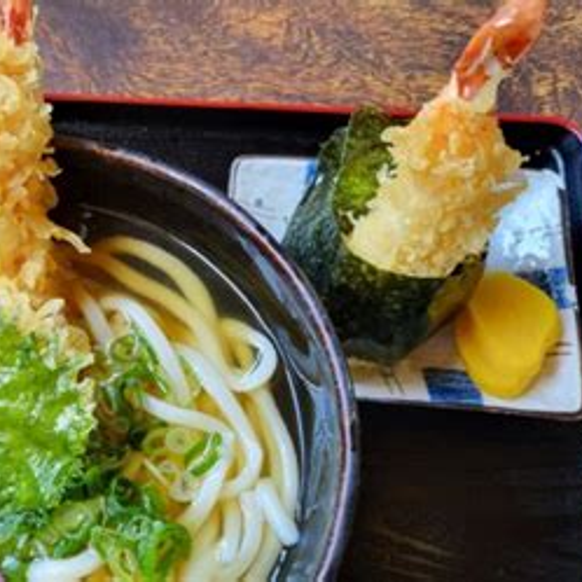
Estimate the camera's range to the yellow pickled radish at (506,335). Give it in m. Leave out the unit.
Answer: 0.593
To grasp the yellow pickled radish at (506,335), what opening width is needed (m)? Leave out the unit.
Answer: 0.043
From the yellow pickled radish at (506,335), how far is the white rectangular plate at (440,358) (m)? Leave out the unit.
Answer: 0.027
What is the longest measurement of the white rectangular plate at (440,358) (m)? Leave out the unit.
Answer: 0.147
Checking: how far is the white rectangular plate at (440,358) from my camera right now (m)? Leave out the unit.
Answer: 0.608
